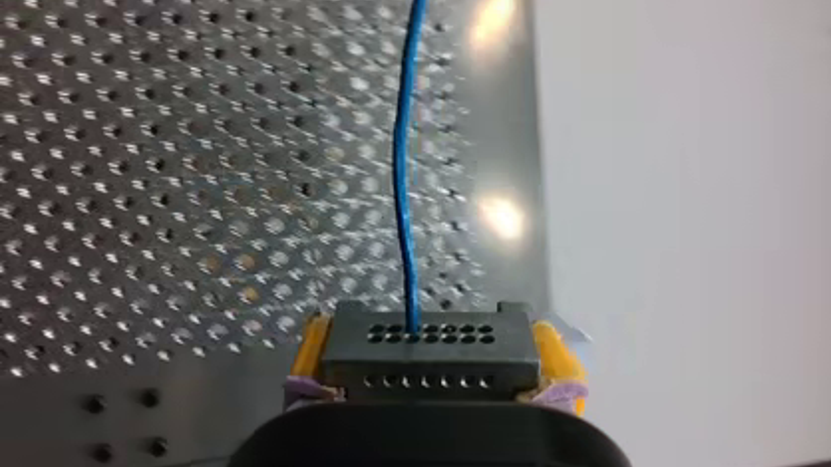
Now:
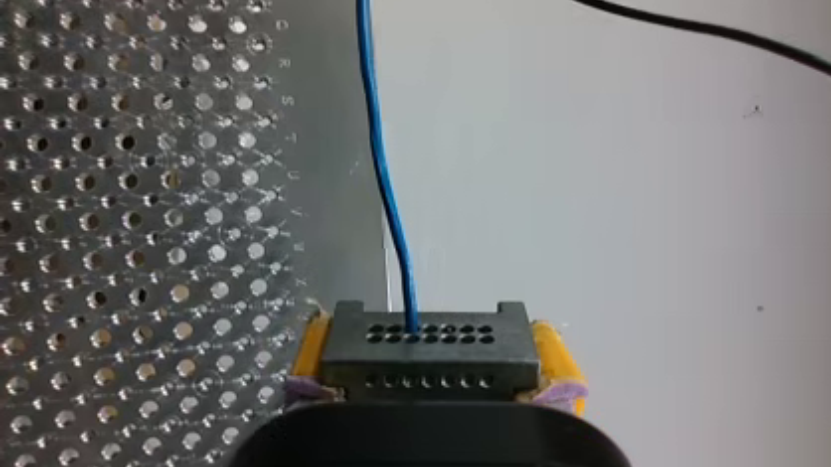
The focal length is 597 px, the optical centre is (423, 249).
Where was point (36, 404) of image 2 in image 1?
[255, 245]
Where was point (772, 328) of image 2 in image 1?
out of view
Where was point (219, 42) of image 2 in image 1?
out of view
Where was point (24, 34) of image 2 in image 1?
out of view
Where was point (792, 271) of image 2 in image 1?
out of view
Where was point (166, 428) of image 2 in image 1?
[359, 269]
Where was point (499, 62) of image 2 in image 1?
out of view
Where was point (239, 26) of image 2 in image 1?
out of view
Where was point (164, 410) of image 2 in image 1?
[357, 254]
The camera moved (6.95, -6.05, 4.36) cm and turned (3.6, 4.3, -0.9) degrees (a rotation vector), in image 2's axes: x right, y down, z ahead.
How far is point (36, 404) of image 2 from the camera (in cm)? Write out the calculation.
Match in image 1: (255, 245)
Lens distortion: small
Without the rotation = (255, 245) rotated by (-3.6, -4.3, 0.9) degrees = (205, 280)
Parallax in x = 205 − 36 = 169 px
Pixels from centre = 205 − 423 = -218 px
Depth = (focal length × move right − pixels from centre × move ahead) / parallax = (597 × 6.95 − (-218) × 4.36) / 169 = (4149.15 − (-950.48)) / 169 = 5099.63 / 169 = 30.2 cm
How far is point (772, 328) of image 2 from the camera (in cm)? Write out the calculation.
Match in image 1: out of view, so can't triangulate
Estimated depth ≈ 123.3 cm
